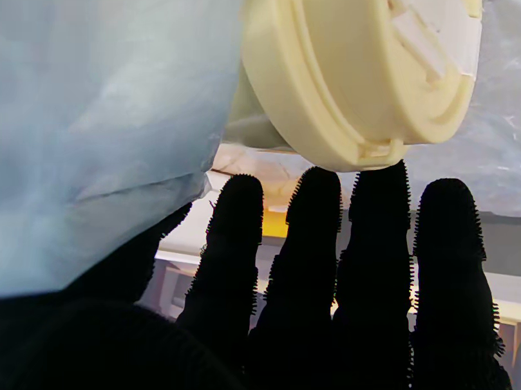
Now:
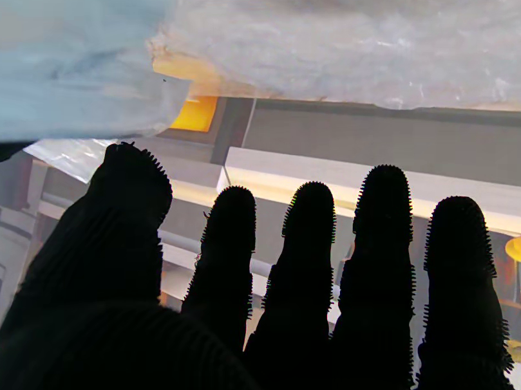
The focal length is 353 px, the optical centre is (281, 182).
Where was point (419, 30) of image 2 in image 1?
out of view
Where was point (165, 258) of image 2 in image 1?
hidden
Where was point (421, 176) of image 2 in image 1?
out of view
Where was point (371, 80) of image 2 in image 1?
[490, 194]
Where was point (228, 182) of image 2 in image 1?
hidden
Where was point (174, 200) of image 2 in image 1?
hidden
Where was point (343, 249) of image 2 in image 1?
hidden
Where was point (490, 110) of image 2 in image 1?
out of view
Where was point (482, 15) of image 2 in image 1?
out of view
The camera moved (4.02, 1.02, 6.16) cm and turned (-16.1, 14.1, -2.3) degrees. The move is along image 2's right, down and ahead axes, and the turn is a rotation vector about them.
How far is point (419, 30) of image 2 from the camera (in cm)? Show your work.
Match in image 1: out of view, so can't triangulate
Estimated depth ≈ 24.7 cm
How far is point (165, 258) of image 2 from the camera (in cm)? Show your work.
Match in image 1: hidden, so can't triangulate
Estimated depth ≈ 57.3 cm
